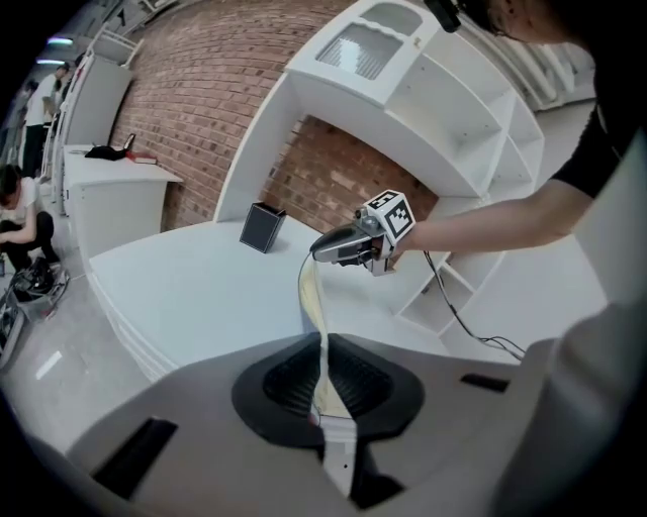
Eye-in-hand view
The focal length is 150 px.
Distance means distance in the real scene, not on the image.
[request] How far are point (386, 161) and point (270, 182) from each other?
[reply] 0.552 m
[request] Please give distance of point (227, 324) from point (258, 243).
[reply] 0.267 m
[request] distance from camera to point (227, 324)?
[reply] 0.194 m
